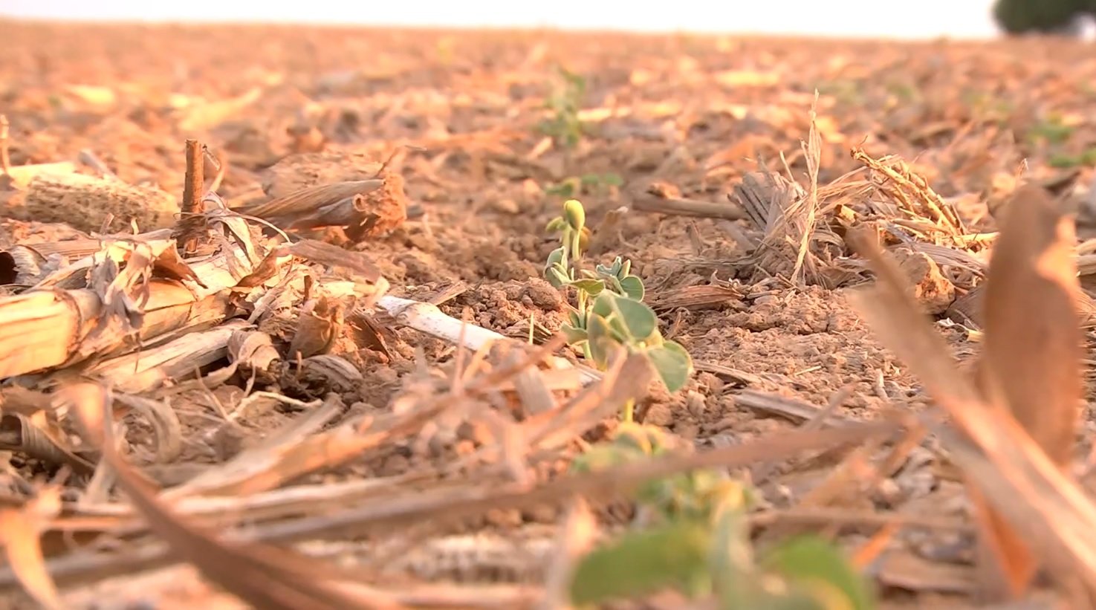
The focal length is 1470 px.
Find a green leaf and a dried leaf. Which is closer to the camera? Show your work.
Green leaf: at (645, 564), depth ≈ 38.2 cm
Dried leaf: at (1033, 344), depth ≈ 44.2 cm
Comparison: 38.2 < 44.2
Closer: green leaf
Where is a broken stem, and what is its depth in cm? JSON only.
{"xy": [192, 198], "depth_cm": 71.1}
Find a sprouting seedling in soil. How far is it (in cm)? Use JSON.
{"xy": [609, 307], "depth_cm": 57.3}
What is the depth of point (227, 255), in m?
0.684
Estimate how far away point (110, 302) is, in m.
0.600
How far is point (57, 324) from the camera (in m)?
0.582
